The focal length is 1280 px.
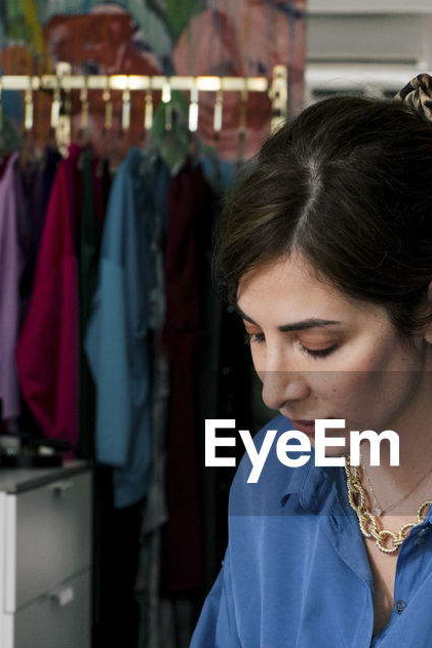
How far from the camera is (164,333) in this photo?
10.2 ft

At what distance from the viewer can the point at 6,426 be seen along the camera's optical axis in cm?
309

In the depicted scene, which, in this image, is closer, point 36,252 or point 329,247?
point 329,247

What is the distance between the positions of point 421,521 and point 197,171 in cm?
222

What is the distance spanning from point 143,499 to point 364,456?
2.17 metres

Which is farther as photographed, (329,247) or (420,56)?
(420,56)

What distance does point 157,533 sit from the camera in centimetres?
328

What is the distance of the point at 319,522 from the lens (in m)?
1.08

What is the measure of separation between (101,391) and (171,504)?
0.34m

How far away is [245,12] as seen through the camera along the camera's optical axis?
3457mm

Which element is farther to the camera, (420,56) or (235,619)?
(420,56)

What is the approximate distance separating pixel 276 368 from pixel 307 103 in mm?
2420

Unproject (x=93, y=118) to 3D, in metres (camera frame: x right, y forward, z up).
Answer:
(-0.32, 3.46, 0.54)

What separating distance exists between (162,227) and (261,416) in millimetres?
551

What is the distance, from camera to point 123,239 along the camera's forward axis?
307 cm

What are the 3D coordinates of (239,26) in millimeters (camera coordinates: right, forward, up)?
(64, 3458, 781)

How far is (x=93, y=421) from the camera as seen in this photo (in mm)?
3101

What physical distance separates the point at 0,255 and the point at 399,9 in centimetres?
114

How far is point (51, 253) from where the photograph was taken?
9.97 feet

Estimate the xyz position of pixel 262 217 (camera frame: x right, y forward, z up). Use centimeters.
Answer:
(4, 101, 8)

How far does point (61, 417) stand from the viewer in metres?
3.01
